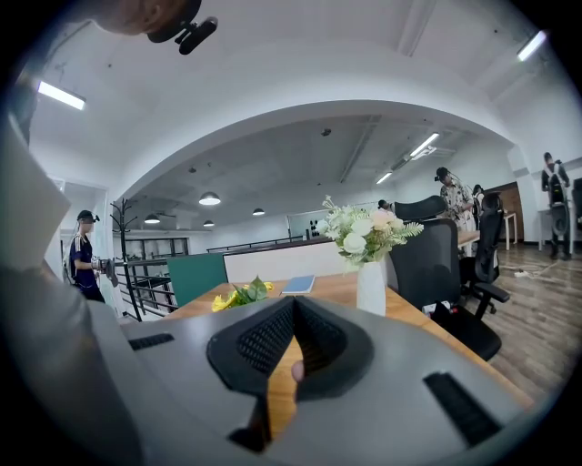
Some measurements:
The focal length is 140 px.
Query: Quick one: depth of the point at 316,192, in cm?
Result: 525.9cm
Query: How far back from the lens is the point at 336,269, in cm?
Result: 84.3cm
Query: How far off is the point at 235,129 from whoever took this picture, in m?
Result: 1.107m
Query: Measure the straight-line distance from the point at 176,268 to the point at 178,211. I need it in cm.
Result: 540.8cm
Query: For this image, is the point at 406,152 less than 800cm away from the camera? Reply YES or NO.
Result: YES
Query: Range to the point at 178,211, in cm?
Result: 470.1cm
